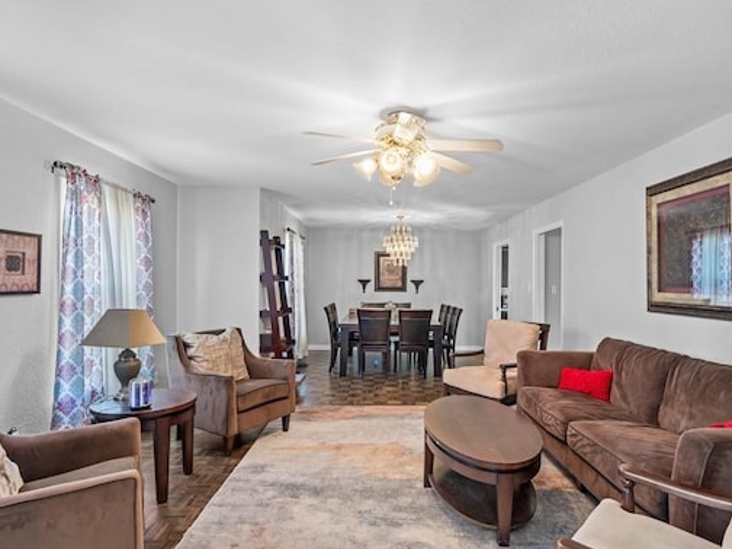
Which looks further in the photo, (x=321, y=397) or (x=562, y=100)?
(x=321, y=397)

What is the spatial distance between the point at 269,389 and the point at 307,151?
1.95 m

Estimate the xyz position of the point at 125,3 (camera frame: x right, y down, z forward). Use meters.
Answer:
(-0.88, -1.00, 1.63)

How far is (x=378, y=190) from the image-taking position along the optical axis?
4.78 m

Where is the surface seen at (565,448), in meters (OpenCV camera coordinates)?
(1.30, 1.13, 2.63)

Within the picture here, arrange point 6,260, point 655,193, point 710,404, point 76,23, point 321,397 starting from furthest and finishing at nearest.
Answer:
point 321,397 → point 655,193 → point 6,260 → point 710,404 → point 76,23

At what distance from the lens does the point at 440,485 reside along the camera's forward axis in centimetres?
254

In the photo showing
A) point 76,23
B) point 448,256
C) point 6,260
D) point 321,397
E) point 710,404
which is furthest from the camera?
point 448,256

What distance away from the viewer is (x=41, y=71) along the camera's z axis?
7.34ft

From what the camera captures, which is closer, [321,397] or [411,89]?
[411,89]

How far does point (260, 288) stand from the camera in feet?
16.3

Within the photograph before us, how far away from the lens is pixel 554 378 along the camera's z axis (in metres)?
3.48

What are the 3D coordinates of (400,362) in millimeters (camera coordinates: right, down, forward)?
(576, 1452, 6874)

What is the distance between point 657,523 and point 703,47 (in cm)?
196

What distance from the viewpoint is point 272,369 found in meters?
3.76

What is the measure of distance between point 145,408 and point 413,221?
5.38 meters

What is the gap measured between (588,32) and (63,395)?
147 inches

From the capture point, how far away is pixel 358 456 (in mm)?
3102

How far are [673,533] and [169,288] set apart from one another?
4640 millimetres

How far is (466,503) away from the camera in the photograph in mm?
2336

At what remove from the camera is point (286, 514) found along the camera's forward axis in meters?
2.33

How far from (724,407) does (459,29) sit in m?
2.31

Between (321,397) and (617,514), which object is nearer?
(617,514)
